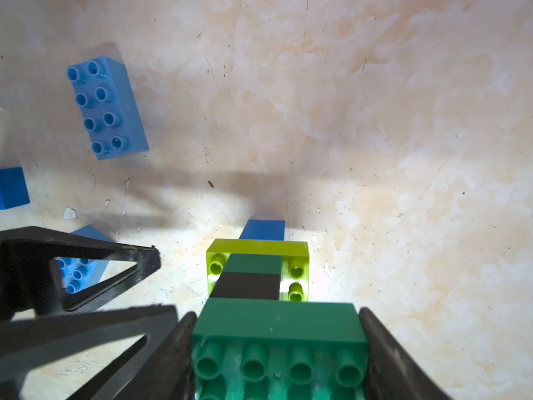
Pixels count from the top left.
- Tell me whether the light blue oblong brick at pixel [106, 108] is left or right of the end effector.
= left
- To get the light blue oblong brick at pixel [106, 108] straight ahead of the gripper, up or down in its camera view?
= up
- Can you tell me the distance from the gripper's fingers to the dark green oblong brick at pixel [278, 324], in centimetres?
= 1.2
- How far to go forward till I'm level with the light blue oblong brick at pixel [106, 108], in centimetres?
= 11.0
